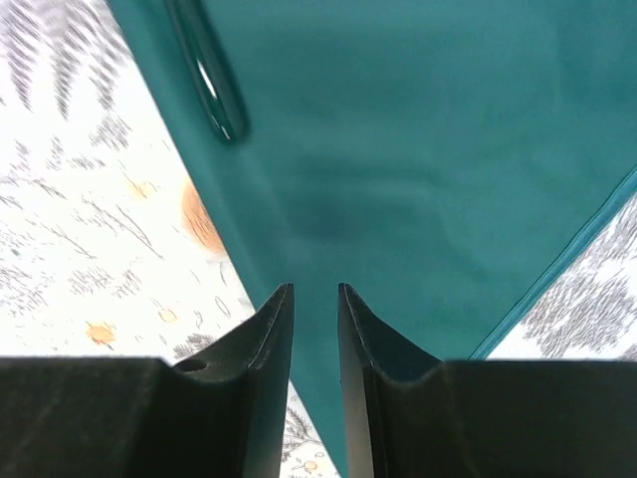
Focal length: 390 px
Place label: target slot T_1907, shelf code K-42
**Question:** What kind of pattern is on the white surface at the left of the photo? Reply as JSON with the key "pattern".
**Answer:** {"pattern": "botanical print with leaves, sprigs and orange spots"}

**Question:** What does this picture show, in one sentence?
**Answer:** A dark gripper points down at a teal cloth lying on a white surface with a botanical print, with a shiny dark green rod-like object resting on the cloth near the top left.

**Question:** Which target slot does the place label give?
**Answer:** T_1907

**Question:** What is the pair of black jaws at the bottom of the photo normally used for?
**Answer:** Gripping and picking up objects

**Question:** Which is closer to where the photo was taken from, point (416, 48) or point (345, 191)? Tell me briefly.
**Answer:** Point (416, 48) is nearer the lens.

